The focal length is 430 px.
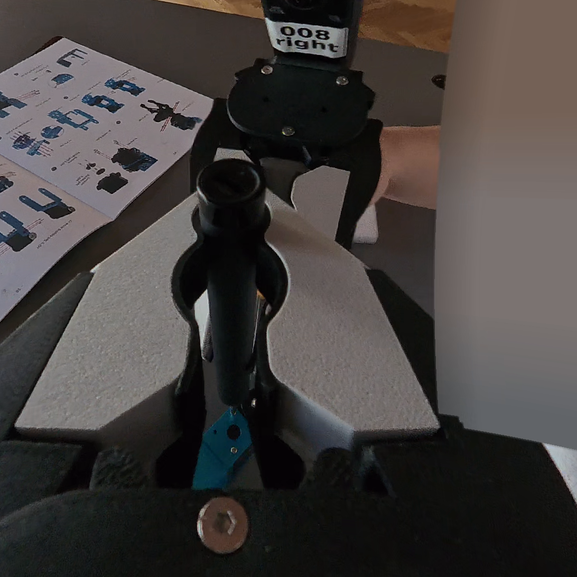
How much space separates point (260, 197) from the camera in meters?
0.100

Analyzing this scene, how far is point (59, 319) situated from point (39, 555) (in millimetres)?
42

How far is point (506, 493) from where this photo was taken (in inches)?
2.57

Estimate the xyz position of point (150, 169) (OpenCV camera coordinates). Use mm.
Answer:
(-145, -128, 416)

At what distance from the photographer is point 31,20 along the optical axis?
21.02 inches

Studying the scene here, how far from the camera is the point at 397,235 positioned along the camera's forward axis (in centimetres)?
41.1

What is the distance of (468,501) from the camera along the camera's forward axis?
0.210ft

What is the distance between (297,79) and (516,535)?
0.209 meters

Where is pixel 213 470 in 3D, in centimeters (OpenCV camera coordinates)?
(-4.4, 9.6, 24.8)

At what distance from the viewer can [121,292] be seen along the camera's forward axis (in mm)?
87

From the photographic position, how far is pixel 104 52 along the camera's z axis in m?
0.513

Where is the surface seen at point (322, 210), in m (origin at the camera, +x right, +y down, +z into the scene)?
(0.014, -0.038, 0.195)

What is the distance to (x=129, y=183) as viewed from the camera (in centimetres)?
40.2

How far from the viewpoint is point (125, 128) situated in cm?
44.1

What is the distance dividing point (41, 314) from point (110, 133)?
1.397ft
